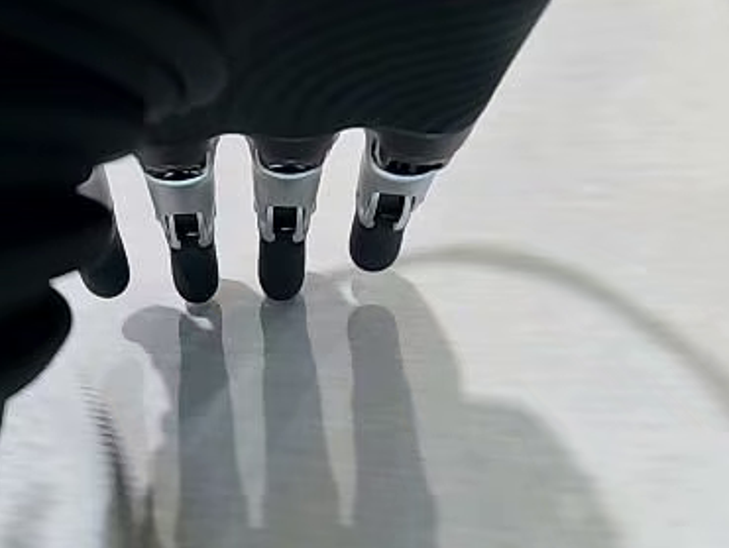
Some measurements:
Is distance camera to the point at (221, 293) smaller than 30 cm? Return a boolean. true
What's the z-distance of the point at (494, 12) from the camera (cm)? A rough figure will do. The camera is 8 cm from the point at (494, 12).
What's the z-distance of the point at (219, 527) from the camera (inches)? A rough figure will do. 5 in, roughly.
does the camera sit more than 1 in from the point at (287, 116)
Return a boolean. true
